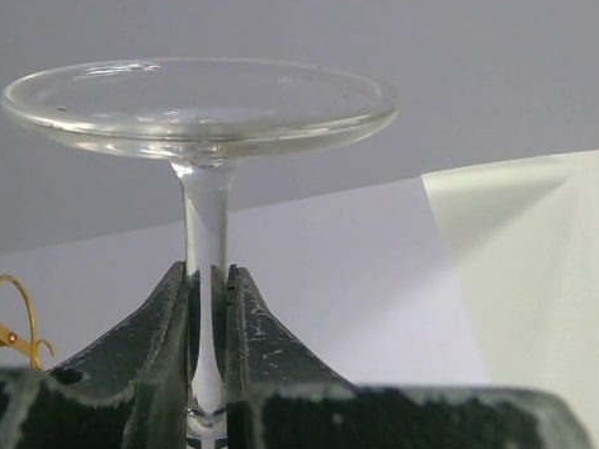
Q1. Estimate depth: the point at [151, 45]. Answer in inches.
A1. The depth is 22.1 inches.

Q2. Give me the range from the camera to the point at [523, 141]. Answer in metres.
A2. Approximately 0.942 metres.

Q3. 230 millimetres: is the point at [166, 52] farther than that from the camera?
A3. Yes.

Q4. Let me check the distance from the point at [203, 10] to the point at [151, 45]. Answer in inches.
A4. The distance is about 2.7 inches.

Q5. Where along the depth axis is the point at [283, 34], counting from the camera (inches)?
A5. Close to 23.5 inches.

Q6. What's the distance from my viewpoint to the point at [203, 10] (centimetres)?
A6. That's 53.9 centimetres.

